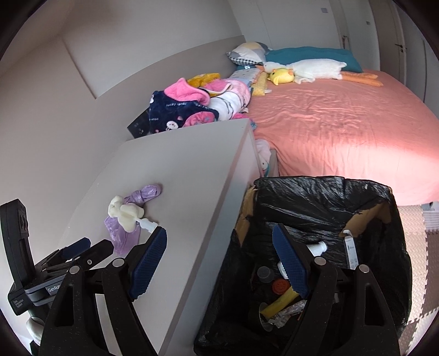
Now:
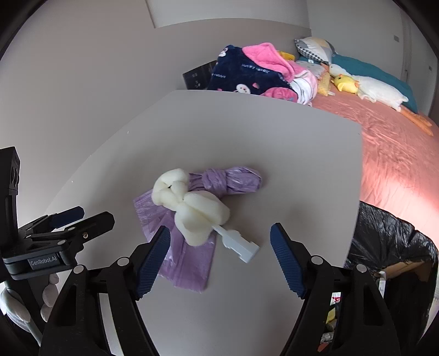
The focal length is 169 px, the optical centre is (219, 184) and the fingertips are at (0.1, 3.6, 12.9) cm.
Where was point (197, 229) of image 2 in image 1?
[127, 222]
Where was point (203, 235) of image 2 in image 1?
[132, 225]
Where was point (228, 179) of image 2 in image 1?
[142, 194]
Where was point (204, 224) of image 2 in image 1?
[130, 219]
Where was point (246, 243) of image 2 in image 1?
[150, 223]
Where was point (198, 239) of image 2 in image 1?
[130, 227]
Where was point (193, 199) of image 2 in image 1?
[122, 207]
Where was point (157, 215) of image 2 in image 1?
[115, 224]
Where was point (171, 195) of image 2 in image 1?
[114, 209]
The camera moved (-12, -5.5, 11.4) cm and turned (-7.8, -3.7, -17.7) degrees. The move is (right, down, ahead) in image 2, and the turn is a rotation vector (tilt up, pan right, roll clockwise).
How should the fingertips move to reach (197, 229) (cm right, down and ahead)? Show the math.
Match in image 1: (127, 222)
Lens distortion: too large to triangulate
Estimated depth ≈ 13.5 cm
Right of the camera = (x - centre x) * depth / focal length = (197 - 219) * 13.5 / 169 = -1.8 cm
Down from the camera = (y - centre y) * depth / focal length = (229 - 184) * 13.5 / 169 = 3.6 cm
Offset = (right, down, depth) - fingertips = (-1.8, 3.6, 13.5) - (0.1, 3.6, 12.9) = (-1.9, 0.0, 0.6) cm
If I closed now, would that point be between the fingertips? maybe
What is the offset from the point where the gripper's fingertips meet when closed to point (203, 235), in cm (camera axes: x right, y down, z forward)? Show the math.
Match in image 1: (132, 225)
Lens distortion: too large to triangulate
Estimated depth ≈ 13.8 cm
Right of the camera ≈ -1.3 cm
Down from the camera ≈ 4.4 cm
Offset = (right, down, depth) - fingertips = (-1.3, 4.4, 13.8) - (0.1, 3.6, 12.9) = (-1.4, 0.8, 0.9) cm
If I closed now, would that point be between the fingertips? maybe
